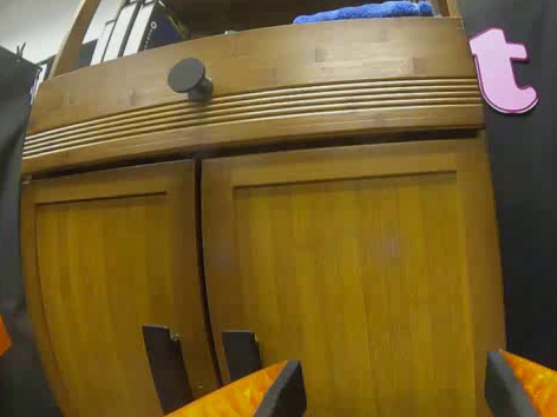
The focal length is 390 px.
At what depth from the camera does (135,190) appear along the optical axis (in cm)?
37.6

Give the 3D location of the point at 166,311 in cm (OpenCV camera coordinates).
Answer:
(-11.8, 11.6, 36.1)

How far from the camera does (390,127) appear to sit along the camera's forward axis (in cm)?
31.3

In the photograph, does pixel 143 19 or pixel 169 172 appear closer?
pixel 169 172

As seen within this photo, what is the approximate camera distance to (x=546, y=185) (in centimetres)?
78.5

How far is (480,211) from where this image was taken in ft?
0.96

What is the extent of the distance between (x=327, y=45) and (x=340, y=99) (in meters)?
0.08

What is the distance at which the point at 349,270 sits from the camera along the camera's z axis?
319 mm

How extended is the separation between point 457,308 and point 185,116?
32.8 cm

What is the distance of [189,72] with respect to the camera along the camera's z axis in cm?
33.9

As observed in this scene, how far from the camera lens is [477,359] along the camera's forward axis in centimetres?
28.3

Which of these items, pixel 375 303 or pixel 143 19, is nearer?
pixel 375 303

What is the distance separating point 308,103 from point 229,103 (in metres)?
0.08

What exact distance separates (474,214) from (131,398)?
0.44 meters

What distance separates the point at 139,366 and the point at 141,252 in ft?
0.48

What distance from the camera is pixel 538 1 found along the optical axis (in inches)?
32.13

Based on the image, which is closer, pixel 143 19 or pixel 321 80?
pixel 321 80

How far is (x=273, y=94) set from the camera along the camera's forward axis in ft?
1.14

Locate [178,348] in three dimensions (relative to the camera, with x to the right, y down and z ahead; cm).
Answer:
(-10.7, 15.4, 34.6)

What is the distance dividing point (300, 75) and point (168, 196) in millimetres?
184

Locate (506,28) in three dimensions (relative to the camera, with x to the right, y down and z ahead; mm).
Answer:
(646, -629, 858)
